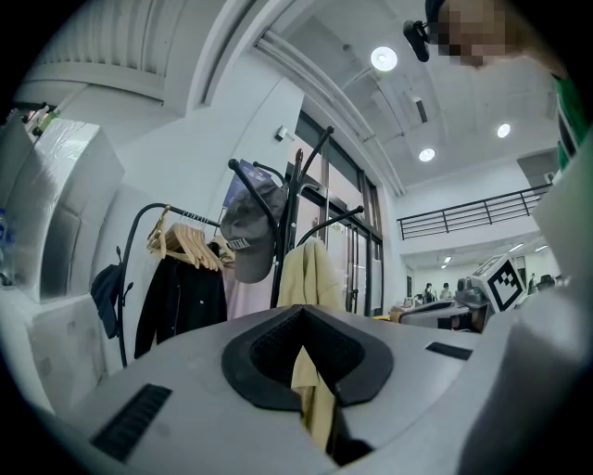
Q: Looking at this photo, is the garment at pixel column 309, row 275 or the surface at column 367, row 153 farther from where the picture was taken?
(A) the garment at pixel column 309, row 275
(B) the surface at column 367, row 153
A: B
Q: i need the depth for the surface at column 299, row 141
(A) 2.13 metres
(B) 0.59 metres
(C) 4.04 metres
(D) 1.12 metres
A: A
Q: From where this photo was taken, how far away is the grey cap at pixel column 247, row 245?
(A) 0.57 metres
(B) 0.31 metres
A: B
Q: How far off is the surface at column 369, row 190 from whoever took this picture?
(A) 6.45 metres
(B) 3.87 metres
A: B
